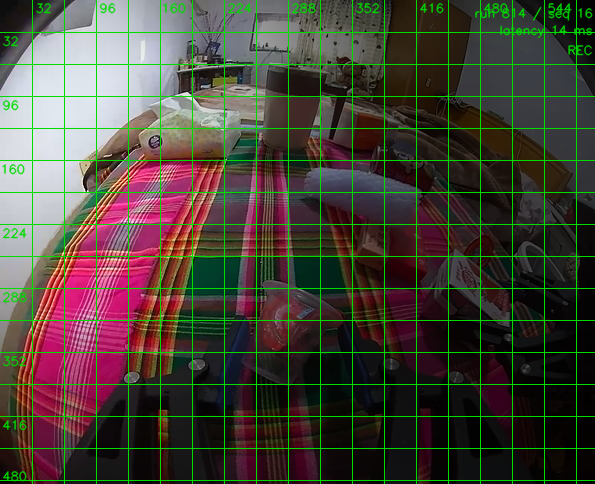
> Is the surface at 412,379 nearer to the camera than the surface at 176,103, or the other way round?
Measured from the camera, the closer of the surface at 176,103 and the surface at 412,379 is the surface at 412,379.
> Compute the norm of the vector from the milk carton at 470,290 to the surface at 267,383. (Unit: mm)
As the crow flies, the milk carton at 470,290 to the surface at 267,383 is 145mm.
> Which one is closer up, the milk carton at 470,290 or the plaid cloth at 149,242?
When the milk carton at 470,290 and the plaid cloth at 149,242 are compared by distance to the camera, the closer is the milk carton.
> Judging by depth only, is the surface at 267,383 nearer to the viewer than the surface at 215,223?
Yes
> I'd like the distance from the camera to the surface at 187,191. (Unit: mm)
The scene depth at the surface at 187,191 is 214mm.
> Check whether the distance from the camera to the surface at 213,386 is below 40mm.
No
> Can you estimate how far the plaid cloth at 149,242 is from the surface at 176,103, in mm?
The vector from the surface at 176,103 to the plaid cloth at 149,242 has a length of 237mm.
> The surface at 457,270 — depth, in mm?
Relative to the camera, the surface at 457,270 sits at a depth of 133mm.
